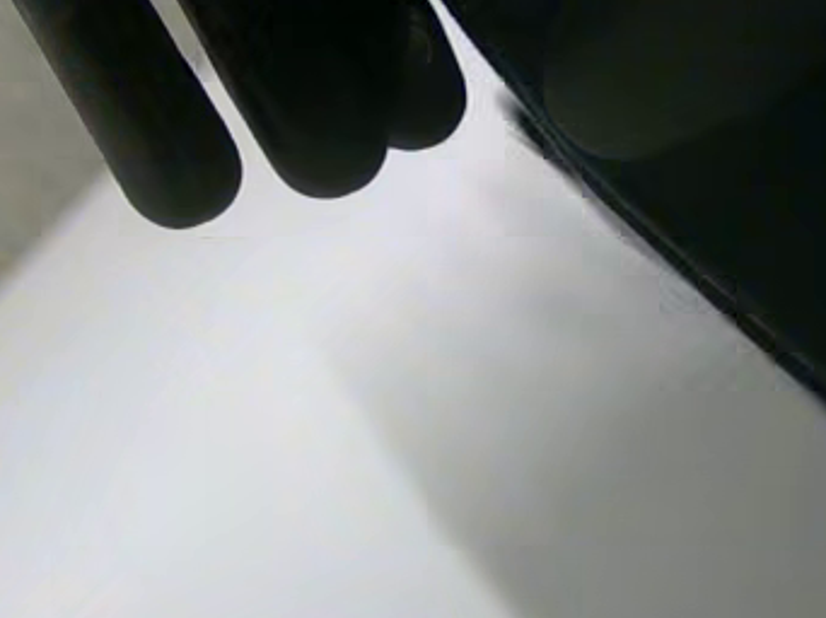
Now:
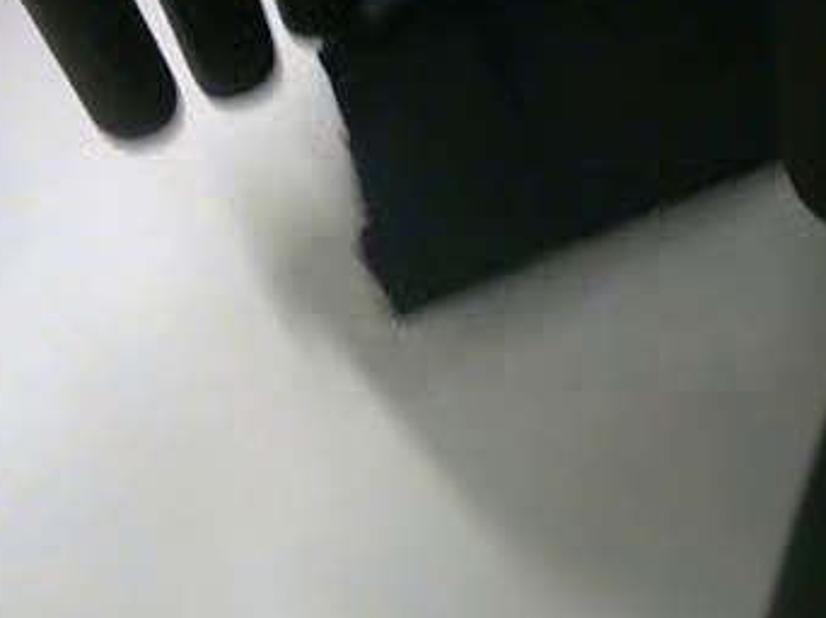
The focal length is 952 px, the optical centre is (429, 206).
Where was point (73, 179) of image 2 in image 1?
[189, 453]
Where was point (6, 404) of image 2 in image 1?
out of view
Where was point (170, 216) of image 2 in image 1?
[272, 509]
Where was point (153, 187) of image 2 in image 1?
[257, 477]
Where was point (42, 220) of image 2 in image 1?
[163, 486]
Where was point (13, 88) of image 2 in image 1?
[131, 343]
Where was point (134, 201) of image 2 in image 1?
[241, 487]
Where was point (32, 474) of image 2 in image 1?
out of view
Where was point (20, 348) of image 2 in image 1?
[149, 607]
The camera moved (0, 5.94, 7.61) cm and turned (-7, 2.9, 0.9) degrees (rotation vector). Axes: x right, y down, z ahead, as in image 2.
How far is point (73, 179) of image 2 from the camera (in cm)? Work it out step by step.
Match in image 1: (189, 453)
Lens distortion: small
Without the rotation = (189, 453) rotated by (7, -2.9, -0.9) degrees = (146, 339)
Shift in y = 339 - 179 = 160 px
Pixels from centre = 339 - 206 = 133 px
Depth = (focal length · move down - pixels from centre · move ahead) / shift = (952 · 5.94 - 133 · 7.61) / 160 = (5654.88 - 1012.13) / 160 = 4642.75 / 160 = 29.0 cm
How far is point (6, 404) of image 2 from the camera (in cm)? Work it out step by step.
Match in image 1: out of view, so can't triangulate
Depth by eye ≈ 23.9 cm
